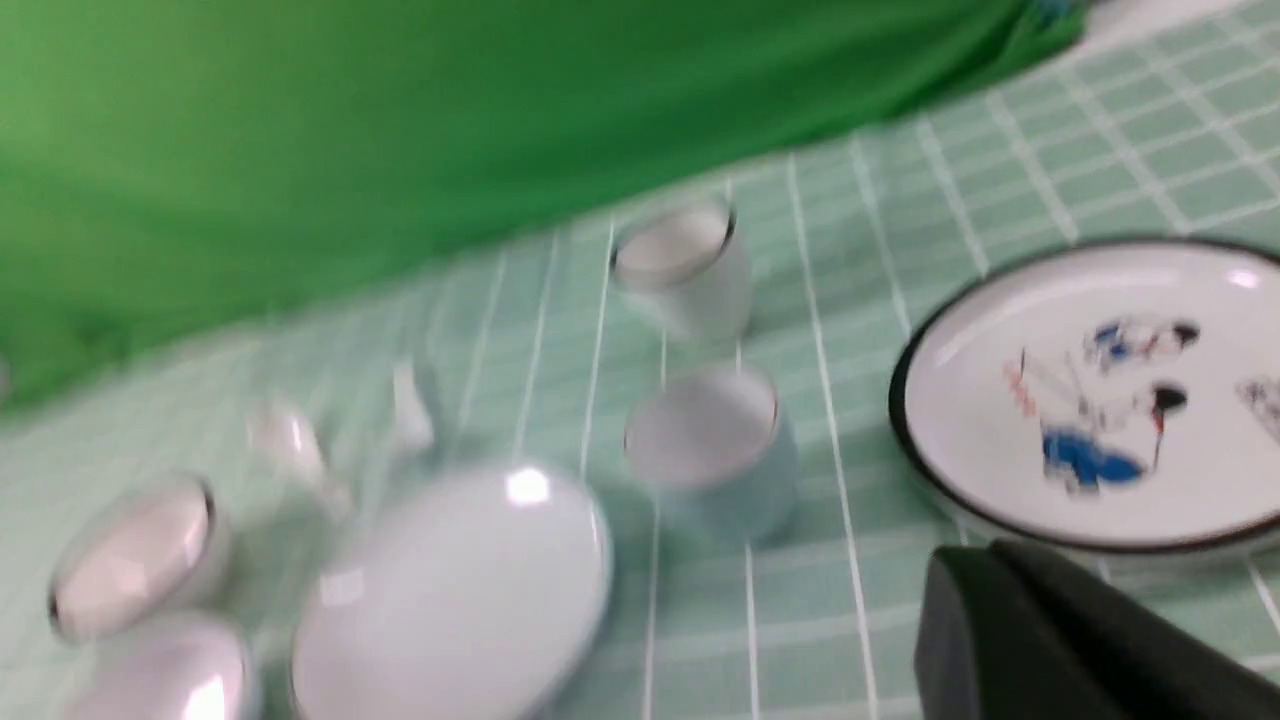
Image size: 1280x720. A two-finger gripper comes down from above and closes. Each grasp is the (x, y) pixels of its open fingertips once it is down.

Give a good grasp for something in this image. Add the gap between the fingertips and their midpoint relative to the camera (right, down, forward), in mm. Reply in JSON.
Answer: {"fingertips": [[617, 309], [757, 240]], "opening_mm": 90, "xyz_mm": [16, -59, 525]}

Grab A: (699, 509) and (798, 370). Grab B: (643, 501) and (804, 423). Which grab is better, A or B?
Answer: B

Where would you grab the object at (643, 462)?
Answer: [[650, 523], [812, 435]]

